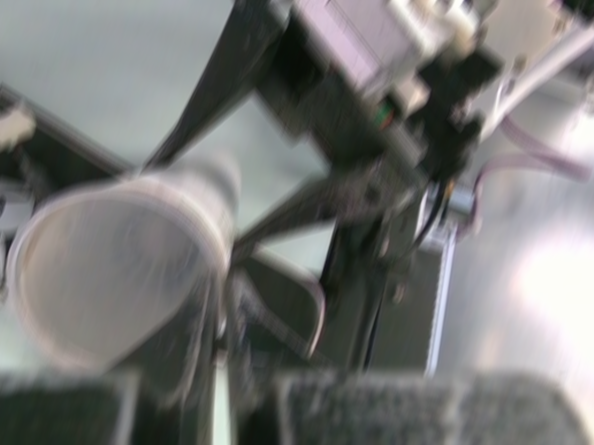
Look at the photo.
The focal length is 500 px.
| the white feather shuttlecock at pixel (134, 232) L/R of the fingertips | Left. |
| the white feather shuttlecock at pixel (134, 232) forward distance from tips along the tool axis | 0.031 m. |
